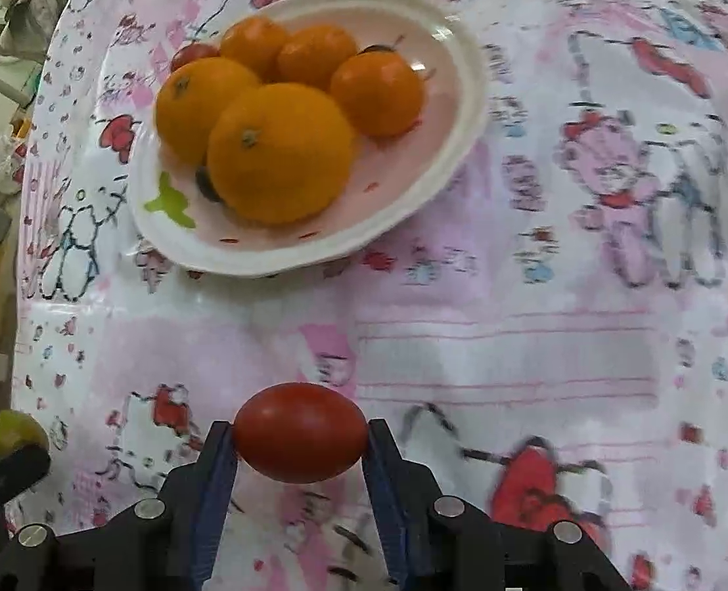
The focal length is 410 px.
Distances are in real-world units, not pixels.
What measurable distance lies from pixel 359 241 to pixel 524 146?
88 millimetres

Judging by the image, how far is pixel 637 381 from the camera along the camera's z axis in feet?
0.39

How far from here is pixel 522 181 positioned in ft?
0.51

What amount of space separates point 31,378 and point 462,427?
23.9 cm

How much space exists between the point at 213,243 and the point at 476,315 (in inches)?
4.63

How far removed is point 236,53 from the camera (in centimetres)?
19.2

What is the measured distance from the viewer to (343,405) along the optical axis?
11.3cm

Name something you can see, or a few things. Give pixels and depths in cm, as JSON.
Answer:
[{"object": "red tomato", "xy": [301, 431], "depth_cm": 10.5}, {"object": "white oval plate", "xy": [466, 89], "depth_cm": 15.9}, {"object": "green fruit", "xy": [16, 431], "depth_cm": 12.0}]

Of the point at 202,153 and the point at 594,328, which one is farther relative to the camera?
the point at 202,153

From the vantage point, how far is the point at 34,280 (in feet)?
0.68

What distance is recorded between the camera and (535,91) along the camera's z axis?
0.16 metres

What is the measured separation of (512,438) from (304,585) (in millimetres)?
94

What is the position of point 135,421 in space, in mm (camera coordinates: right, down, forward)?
(-108, 60, 165)

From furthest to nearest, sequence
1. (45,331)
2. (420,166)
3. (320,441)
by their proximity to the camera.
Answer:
(45,331)
(420,166)
(320,441)

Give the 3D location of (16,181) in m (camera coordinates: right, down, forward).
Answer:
(-1.516, -0.568, 1.271)

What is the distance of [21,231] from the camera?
27.9cm

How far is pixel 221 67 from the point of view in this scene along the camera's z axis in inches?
6.74

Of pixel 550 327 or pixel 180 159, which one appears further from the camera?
pixel 180 159
